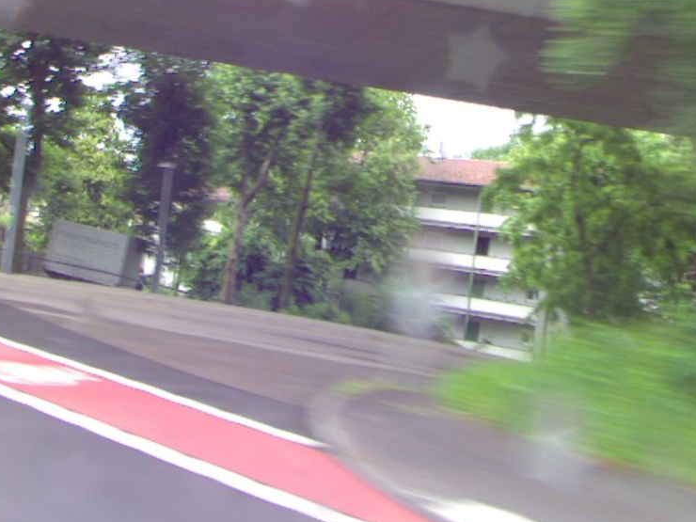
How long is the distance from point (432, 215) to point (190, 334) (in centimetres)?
4641

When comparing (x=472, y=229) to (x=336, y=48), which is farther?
(x=472, y=229)

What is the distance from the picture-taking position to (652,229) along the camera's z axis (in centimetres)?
3945

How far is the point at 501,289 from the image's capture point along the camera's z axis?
6132cm

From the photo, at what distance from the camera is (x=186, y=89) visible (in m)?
34.1

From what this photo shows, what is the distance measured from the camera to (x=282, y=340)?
18.8 m

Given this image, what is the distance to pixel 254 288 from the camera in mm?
45330

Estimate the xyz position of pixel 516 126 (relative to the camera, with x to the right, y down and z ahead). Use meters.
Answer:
(7.26, -5.69, 41.38)

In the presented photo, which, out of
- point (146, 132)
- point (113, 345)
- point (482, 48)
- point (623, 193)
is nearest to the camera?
point (113, 345)

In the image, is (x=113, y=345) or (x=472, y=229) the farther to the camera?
(x=472, y=229)

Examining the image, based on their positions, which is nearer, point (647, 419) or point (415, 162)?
point (647, 419)

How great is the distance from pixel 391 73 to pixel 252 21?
5.87 metres

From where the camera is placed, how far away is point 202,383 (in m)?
10.5

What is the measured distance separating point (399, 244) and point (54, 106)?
26.2 metres

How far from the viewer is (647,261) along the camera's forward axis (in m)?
48.8

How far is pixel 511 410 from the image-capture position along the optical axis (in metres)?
9.17

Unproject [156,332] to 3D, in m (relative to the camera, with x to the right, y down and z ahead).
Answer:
(-3.20, 1.15, 15.22)

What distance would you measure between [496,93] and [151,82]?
13.1 meters

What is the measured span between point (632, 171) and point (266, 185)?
1621 cm

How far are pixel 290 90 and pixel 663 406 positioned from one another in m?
34.1

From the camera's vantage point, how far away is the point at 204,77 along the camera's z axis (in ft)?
112

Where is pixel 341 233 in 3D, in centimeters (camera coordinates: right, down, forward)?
(-50, -166, 5803)

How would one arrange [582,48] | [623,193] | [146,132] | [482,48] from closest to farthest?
[582,48] < [482,48] < [146,132] < [623,193]
